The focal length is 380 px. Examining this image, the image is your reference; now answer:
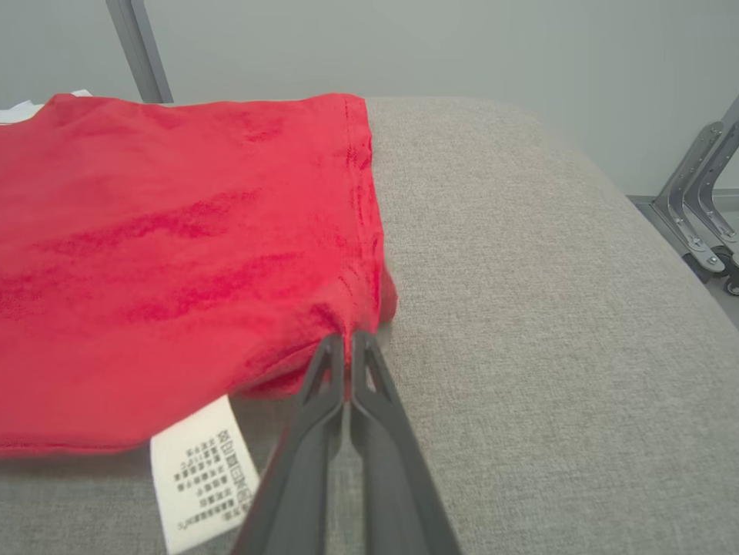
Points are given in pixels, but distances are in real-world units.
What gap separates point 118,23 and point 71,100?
1.254 feet

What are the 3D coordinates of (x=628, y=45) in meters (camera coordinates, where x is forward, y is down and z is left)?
(0.606, -0.345, -0.384)

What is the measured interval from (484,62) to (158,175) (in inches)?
22.05

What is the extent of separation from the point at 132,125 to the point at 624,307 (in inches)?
13.01

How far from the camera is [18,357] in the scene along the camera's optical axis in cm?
13.7

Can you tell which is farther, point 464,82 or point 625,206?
point 464,82

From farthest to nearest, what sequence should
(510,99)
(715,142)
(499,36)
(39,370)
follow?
(715,142), (510,99), (499,36), (39,370)

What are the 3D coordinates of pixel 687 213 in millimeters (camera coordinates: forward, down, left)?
(810, -127, -641)

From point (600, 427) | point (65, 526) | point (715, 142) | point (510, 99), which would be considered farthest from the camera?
point (715, 142)

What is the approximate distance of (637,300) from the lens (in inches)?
8.56

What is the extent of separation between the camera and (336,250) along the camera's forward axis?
7.43 inches

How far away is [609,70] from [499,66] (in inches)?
6.78

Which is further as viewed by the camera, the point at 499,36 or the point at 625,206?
the point at 499,36

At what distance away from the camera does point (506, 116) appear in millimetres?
379

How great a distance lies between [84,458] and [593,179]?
36.2 cm

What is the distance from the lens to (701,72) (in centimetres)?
63.8

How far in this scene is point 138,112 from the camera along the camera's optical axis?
0.911 feet

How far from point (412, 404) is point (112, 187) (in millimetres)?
203

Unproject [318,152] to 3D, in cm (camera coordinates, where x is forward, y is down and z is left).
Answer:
(25.7, -8.3, 3.5)

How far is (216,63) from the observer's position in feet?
1.938

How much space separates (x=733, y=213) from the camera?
35.02 inches

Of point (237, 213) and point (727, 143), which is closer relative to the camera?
point (237, 213)

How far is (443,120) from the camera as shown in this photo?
1.156 feet
